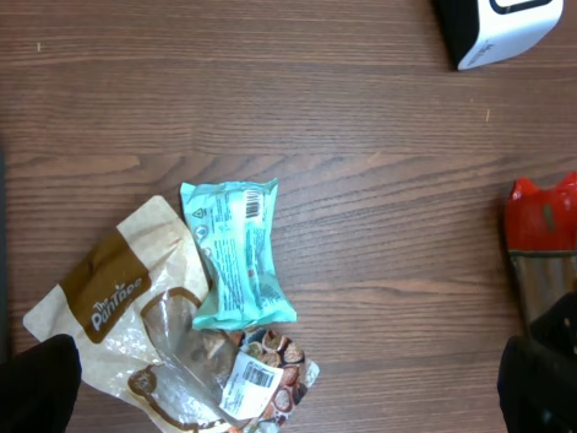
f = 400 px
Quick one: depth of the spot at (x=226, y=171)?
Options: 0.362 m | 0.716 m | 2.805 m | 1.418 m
0.362 m
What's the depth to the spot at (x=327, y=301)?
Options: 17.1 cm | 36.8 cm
36.8 cm
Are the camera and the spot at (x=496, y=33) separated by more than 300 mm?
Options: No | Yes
Yes
